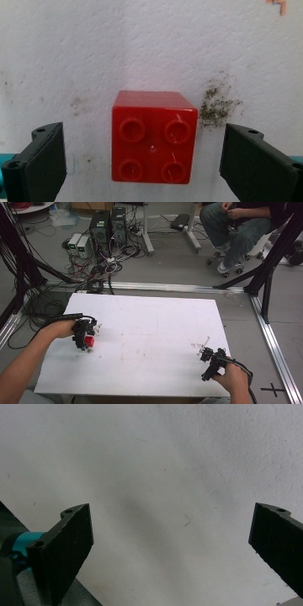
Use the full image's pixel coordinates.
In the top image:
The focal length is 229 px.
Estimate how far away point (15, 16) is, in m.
0.111
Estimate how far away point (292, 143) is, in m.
0.122
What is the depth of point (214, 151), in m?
0.126
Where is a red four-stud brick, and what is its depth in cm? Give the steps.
Pixel: (153, 137)
Opposite edges: (112, 136), (194, 138)
Size in pixels = sqrt((194 - 112)^2 + (138 - 136)^2) = 82 px
True size: about 3.2 cm
Depth = focal length * true size / size in pixels = 229 * 3.2 / 82 = 8.9 cm
